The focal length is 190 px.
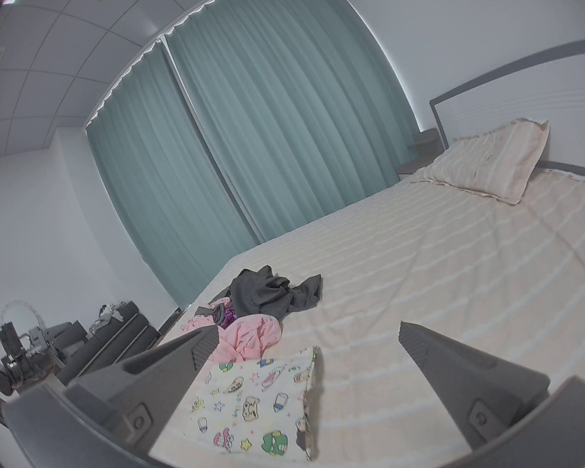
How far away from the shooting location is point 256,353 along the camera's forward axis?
436 mm

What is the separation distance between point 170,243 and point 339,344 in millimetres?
2158

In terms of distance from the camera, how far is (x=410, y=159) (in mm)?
1492

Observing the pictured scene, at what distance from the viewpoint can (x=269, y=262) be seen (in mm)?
1084

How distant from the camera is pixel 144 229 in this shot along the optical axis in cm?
191.7

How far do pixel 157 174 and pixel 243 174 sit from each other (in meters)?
0.973

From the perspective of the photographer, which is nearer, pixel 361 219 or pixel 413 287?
pixel 413 287

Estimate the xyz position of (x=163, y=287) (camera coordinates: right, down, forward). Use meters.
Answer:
(-1.655, 0.682, 2.133)

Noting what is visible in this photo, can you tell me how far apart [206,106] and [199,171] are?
0.597m

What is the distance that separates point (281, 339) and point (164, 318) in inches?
91.70

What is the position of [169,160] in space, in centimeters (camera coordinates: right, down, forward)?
(-122.7, -72.1, 164.4)

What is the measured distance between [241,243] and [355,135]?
1419 millimetres

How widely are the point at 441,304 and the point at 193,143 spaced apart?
6.590 feet

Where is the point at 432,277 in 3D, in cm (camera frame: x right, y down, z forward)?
(33.2, 10.5, 38.2)

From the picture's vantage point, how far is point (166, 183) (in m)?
1.726

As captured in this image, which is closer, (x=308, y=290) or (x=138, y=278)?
(x=308, y=290)

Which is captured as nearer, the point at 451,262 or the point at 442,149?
the point at 451,262

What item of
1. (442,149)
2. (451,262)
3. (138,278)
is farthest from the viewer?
(138,278)

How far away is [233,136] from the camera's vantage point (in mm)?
1519

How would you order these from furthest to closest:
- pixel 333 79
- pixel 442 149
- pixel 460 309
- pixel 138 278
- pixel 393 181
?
pixel 138 278 > pixel 393 181 > pixel 333 79 > pixel 442 149 > pixel 460 309

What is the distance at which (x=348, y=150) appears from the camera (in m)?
1.469

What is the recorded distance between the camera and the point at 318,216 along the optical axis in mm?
1676

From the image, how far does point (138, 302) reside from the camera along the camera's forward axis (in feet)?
5.860
